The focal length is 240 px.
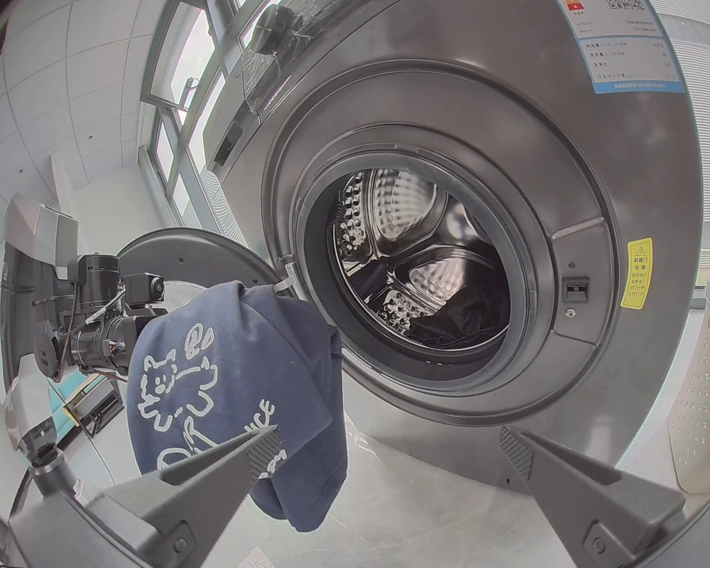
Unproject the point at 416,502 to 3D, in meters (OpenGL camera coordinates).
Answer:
(0.121, -0.474, -0.379)

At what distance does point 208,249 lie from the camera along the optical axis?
1.138ft

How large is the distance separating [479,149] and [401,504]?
63.2 centimetres

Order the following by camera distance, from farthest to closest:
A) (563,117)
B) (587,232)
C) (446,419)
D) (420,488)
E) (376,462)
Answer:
(376,462) → (420,488) → (446,419) → (587,232) → (563,117)

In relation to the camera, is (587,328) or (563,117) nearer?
(563,117)

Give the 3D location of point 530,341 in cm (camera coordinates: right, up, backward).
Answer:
(16.3, -5.1, -18.1)

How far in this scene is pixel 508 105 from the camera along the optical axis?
0.116m

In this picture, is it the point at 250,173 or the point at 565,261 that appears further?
the point at 250,173

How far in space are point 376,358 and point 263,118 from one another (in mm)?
374

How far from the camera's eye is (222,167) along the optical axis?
373mm

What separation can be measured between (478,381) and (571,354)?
11.5 cm

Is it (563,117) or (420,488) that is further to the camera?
(420,488)

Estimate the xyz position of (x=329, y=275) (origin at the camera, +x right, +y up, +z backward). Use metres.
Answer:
(-0.042, 0.015, -0.393)

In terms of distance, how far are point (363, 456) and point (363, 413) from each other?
16.6cm

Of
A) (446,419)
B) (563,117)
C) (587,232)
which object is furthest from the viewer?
(446,419)

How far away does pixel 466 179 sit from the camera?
0.163 meters

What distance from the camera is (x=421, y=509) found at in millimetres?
358

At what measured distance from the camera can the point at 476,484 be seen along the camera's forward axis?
1.169 feet

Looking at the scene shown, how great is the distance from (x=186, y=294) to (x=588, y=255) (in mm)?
497

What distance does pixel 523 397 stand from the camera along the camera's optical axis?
211mm

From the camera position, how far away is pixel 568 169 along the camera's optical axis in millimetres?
111

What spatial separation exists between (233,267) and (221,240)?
0.165 feet

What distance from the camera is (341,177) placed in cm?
24.5
